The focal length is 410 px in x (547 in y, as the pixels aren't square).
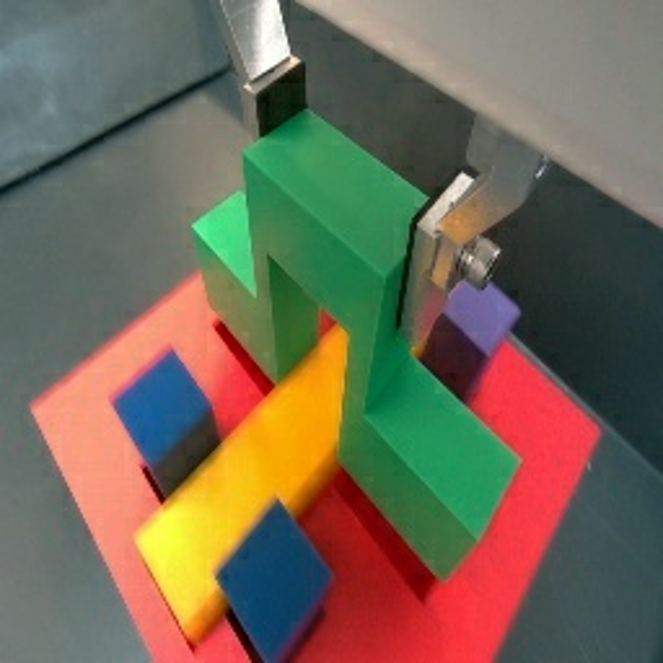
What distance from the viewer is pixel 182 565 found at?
164 mm

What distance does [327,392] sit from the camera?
0.203 m

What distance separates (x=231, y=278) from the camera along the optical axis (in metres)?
0.193

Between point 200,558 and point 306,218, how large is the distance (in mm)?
113

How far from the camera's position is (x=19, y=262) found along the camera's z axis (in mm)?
329

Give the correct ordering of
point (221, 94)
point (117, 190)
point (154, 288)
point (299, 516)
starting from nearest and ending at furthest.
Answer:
1. point (299, 516)
2. point (154, 288)
3. point (117, 190)
4. point (221, 94)

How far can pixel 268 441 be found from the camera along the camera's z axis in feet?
0.623

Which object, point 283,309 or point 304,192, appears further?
point 283,309

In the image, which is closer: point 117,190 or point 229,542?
point 229,542

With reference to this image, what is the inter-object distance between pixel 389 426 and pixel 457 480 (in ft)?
0.092

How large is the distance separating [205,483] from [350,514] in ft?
0.241

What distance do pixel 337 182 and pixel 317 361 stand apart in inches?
3.60

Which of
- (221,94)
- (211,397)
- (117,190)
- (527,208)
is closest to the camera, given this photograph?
(211,397)

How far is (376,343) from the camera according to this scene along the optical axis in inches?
5.20

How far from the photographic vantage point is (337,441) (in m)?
0.192

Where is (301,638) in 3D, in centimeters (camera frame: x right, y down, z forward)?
(-0.9, 9.7, 16.9)

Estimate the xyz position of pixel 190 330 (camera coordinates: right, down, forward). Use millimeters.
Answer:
(-82, -1, 247)

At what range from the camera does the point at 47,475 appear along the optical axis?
0.256 meters

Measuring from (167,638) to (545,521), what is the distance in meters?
0.189

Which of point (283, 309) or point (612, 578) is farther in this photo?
point (612, 578)

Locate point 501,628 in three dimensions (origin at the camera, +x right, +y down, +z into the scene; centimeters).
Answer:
(8.2, 10.3, 18.6)

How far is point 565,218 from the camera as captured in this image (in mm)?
272

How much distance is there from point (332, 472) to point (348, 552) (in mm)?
30
